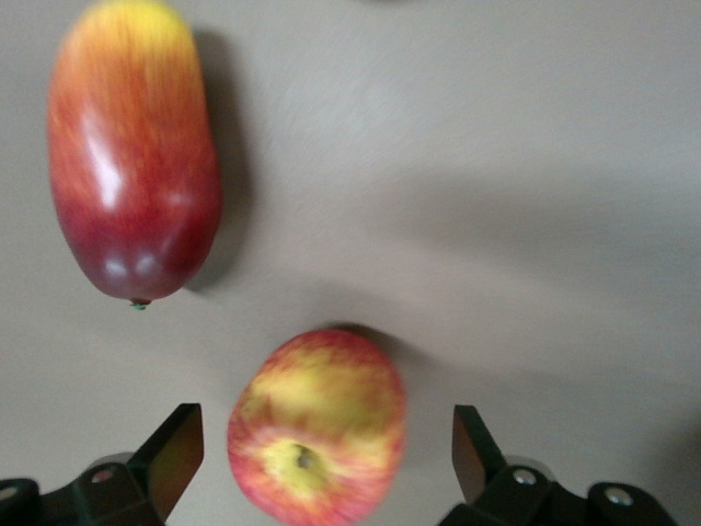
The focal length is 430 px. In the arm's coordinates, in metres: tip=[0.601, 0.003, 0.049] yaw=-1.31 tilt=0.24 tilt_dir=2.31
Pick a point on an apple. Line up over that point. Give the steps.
Apple: at (319, 427)
Going straight down, the gripper lands at: (327, 428)
Offset right in the picture ≈ 0.001 m
Offset up in the picture ≈ 0.009 m
Picture right, in the arm's axes = (cos(yaw), sin(yaw)) = (cos(-1.31), sin(-1.31)) = (0.258, -0.966)
Picture up, in the arm's axes = (-sin(yaw), cos(yaw)) = (0.966, 0.258)
Move = offset right × picture right + offset up × picture up = 0.001 × (0.258, -0.966) + 0.009 × (0.966, 0.258) = (0.009, 0.001) m
Goal = tip + move = (0.601, 0.003) + (0.009, 0.001) = (0.610, 0.004) m
Length of the move = √(0.009² + 0.001²) = 0.009 m
Lined up to begin with (within 0.02 m)? 0.009 < 0.02, so yes
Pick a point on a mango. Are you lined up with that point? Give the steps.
Mango: at (131, 153)
Going straight down, the gripper lands at: (327, 428)
Offset right in the picture ≈ -0.069 m
Offset up in the picture ≈ 0.105 m
Picture right, in the arm's axes = (cos(yaw), sin(yaw)) = (cos(-1.31), sin(-1.31)) = (0.258, -0.966)
Picture up, in the arm's axes = (-sin(yaw), cos(yaw)) = (0.966, 0.258)
Move = offset right × picture right + offset up × picture up = -0.069 × (0.258, -0.966) + 0.105 × (0.966, 0.258) = (0.084, 0.094) m
Goal = tip + move = (0.601, 0.003) + (0.084, 0.094) = (0.685, 0.097) m
Length of the move = √(0.084² + 0.094²) = 0.126 m
Lined up (within 0.02 m)? 0.126 ≥ 0.02, so no
